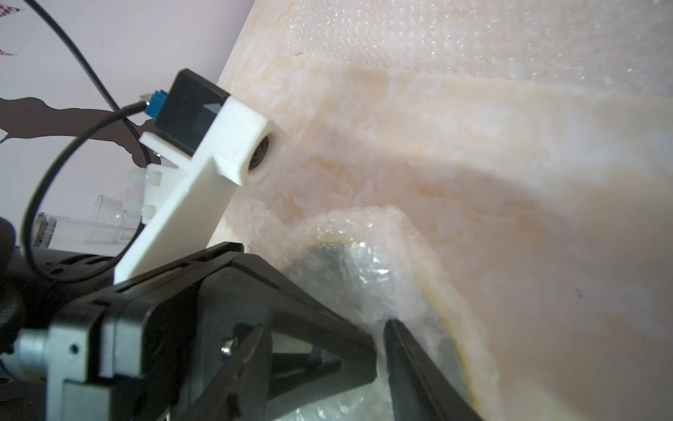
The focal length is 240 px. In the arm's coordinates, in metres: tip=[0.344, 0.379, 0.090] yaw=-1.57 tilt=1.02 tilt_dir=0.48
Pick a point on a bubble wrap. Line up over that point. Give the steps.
Bubble wrap: pixel (597, 44)
Going straight down, the gripper lands at: (343, 337)
Error right in the picture ≈ 0.125 m
Error up in the picture ≈ 0.132 m
Picture right, in the arm's axes = (cos(yaw), sin(yaw)) = (cos(-1.57), sin(-1.57)) = (0.001, -1.000)
Picture up, in the arm's axes = (-sin(yaw), cos(yaw)) = (1.000, 0.001)
Move = error right * picture right + error up * picture up = 0.125 * (0.001, -1.000) + 0.132 * (1.000, 0.001) = (0.132, -0.125) m
Target = tip + move = (0.344, 0.379) + (0.132, -0.125) = (0.476, 0.254) m
Length of the move = sqrt(0.132^2 + (-0.125)^2) = 0.182 m
Already lined up (within 0.02 m)? 0.182 >= 0.02, so no
